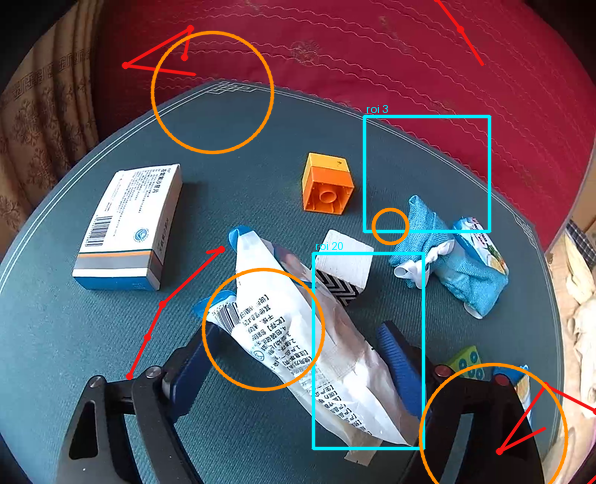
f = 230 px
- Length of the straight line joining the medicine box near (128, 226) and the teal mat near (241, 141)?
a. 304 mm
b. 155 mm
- b
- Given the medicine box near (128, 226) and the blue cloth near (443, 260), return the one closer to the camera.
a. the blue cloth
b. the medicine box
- b
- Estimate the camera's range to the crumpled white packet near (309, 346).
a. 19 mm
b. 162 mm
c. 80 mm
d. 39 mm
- c
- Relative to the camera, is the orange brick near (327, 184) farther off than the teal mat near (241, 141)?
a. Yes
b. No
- b
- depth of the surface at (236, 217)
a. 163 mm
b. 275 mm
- a
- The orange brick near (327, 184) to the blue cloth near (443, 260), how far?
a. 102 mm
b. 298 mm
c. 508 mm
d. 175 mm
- a
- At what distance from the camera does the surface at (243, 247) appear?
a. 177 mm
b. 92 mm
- b
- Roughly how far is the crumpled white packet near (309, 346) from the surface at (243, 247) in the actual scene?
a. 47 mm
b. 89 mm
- a
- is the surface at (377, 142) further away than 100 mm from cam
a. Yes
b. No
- a
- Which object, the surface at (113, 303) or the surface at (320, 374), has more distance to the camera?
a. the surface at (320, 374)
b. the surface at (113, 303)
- b
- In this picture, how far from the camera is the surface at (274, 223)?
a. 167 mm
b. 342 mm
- a
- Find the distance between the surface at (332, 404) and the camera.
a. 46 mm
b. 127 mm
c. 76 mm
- c
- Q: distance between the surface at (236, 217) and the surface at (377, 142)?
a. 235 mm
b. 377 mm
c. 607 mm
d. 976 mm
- a
